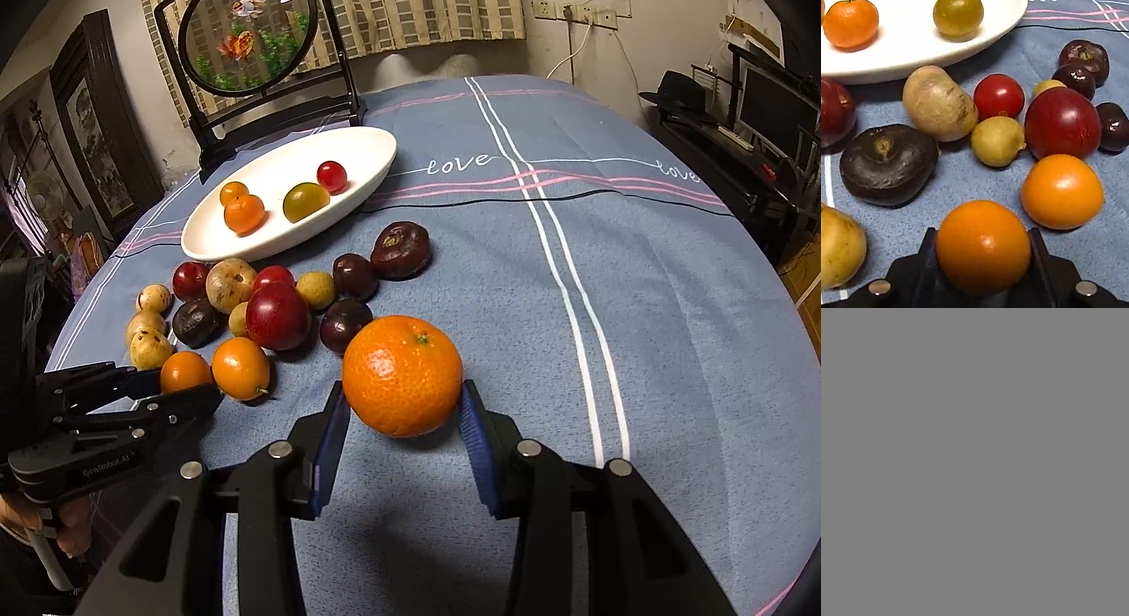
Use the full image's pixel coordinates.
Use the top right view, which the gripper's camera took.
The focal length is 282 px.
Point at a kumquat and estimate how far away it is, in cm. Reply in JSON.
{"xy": [983, 247], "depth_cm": 9.3}
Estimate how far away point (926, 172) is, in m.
0.129
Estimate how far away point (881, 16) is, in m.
0.218
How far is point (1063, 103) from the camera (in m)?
0.133
